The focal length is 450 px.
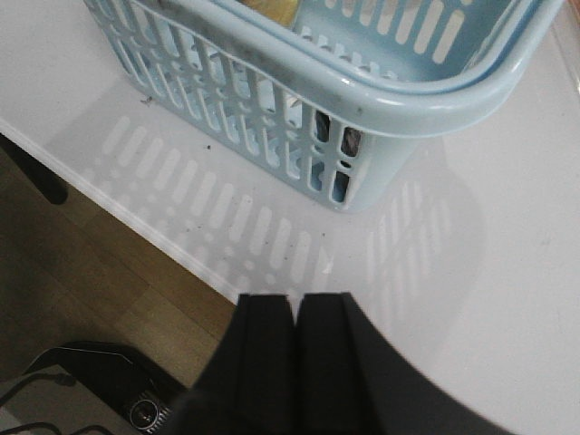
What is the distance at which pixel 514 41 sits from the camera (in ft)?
0.660

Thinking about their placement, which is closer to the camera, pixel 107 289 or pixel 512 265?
pixel 512 265

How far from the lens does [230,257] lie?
1.138ft

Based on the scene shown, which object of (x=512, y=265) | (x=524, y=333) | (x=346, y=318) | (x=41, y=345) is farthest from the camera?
(x=41, y=345)

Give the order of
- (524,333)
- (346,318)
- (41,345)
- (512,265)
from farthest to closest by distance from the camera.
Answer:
(41,345), (512,265), (524,333), (346,318)

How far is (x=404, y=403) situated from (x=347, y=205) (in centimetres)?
27.1

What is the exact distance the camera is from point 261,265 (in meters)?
0.345

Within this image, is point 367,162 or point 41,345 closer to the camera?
point 367,162

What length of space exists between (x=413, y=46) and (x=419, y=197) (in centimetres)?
13.8

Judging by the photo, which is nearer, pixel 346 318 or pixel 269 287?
pixel 346 318

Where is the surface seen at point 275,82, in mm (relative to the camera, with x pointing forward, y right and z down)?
(203, -5, -57)

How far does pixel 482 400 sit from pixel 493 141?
0.217 meters

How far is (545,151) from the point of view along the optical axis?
398 mm

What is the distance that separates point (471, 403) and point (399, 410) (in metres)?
0.284

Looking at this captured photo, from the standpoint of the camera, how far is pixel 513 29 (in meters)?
0.204

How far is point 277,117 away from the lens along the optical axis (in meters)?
0.276

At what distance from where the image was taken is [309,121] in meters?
0.257

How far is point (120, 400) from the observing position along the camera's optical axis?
3.058ft

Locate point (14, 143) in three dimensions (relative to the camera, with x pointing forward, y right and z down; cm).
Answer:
(38.7, -23.4, -5.4)

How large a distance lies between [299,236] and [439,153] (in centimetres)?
14.7

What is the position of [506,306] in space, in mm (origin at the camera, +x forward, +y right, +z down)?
(339, 165, 75)

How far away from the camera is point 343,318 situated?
103mm

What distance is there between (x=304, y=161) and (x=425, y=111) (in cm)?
13.2
